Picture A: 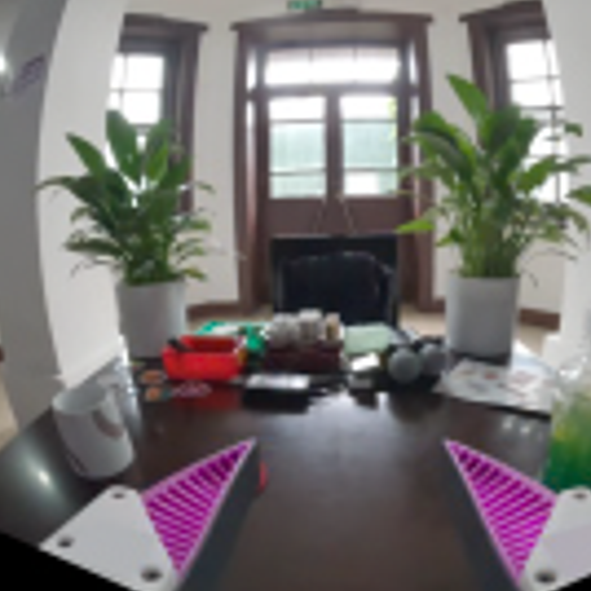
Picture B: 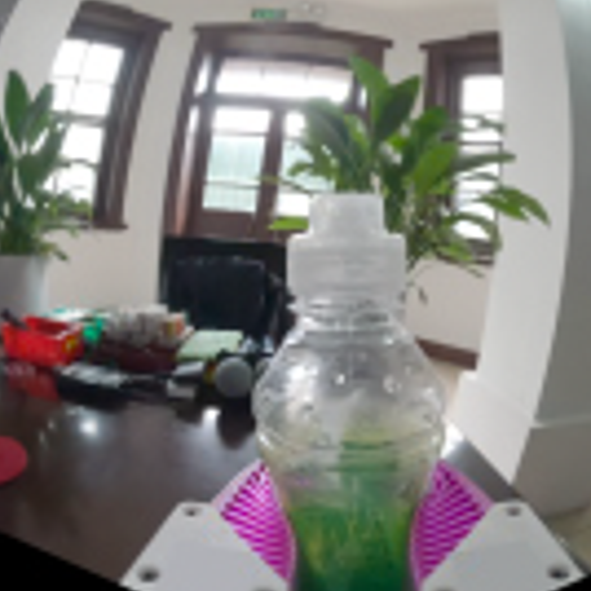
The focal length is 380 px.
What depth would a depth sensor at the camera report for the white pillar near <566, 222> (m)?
0.91 metres.

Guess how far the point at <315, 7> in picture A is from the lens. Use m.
2.94 metres.

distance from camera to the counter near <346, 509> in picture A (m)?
0.34 metres.

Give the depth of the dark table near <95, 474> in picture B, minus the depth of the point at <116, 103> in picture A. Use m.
-2.75 metres.

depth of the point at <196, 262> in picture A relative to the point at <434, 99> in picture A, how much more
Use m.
0.62 metres.

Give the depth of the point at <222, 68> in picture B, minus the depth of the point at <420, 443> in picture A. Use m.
2.90 metres.

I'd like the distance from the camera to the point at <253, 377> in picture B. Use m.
0.49 metres.

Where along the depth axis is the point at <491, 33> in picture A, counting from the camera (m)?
2.63 metres.

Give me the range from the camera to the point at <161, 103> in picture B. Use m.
3.12 metres.

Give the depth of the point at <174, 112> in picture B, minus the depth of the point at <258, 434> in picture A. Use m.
2.65 metres.

